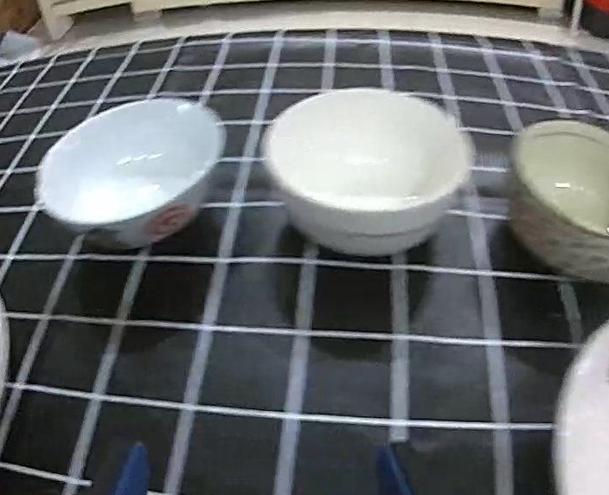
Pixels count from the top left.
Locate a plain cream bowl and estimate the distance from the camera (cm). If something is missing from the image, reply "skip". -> (366,167), 32.7 cm
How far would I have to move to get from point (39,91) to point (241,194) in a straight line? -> About 28.8 cm
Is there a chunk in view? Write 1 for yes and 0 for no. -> 0
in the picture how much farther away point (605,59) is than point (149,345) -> About 21.1 cm
